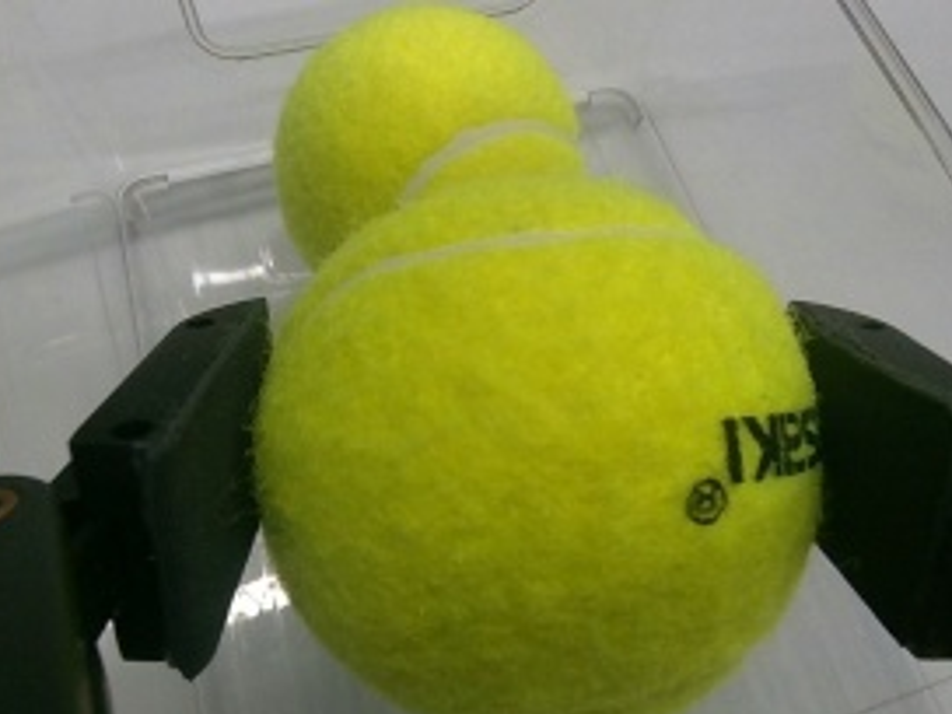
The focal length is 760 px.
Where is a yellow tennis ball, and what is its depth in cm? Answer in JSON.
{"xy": [530, 474], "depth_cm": 7.4}
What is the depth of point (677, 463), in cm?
7.6
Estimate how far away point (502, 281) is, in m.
0.078
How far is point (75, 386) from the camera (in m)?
0.188
